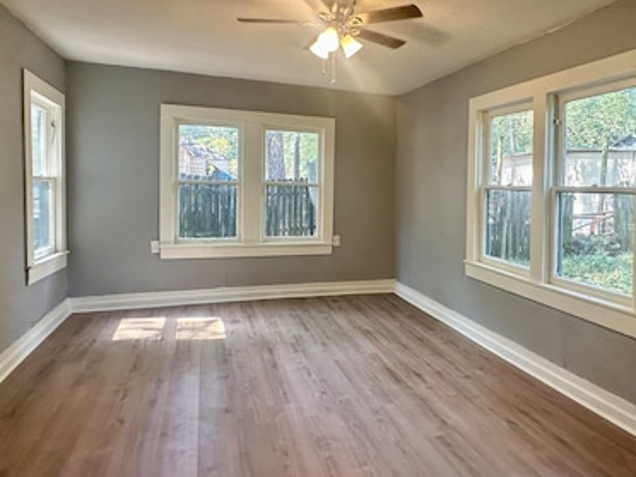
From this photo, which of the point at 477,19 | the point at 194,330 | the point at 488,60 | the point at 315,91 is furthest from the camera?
the point at 315,91

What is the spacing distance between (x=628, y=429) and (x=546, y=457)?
59 centimetres

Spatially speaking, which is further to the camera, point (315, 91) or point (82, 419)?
point (315, 91)

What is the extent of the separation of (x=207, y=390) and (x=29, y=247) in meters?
1.87

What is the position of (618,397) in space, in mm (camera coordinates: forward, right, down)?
(2409, 1705, 895)

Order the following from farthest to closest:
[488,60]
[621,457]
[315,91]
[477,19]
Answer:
[315,91], [488,60], [477,19], [621,457]

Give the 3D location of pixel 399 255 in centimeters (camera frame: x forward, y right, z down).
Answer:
(538, 102, 19)

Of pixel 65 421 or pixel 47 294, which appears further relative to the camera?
pixel 47 294

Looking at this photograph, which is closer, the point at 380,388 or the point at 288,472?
the point at 288,472

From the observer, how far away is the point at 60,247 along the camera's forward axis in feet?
14.9

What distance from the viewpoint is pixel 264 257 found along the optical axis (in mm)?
5147

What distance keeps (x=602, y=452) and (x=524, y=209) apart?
1709mm

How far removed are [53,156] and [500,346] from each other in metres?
4.20

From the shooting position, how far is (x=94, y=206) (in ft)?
15.5

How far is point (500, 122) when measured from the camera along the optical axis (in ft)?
11.6

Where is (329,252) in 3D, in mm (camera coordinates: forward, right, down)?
(5320, 176, 141)

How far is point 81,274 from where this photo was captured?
15.6 ft

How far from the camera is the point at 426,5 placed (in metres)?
2.55

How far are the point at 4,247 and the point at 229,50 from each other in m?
2.15

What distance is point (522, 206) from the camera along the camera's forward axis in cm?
329

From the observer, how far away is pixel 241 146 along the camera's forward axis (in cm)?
494

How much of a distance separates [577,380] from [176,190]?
4.01 metres

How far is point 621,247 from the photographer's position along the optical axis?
242 centimetres
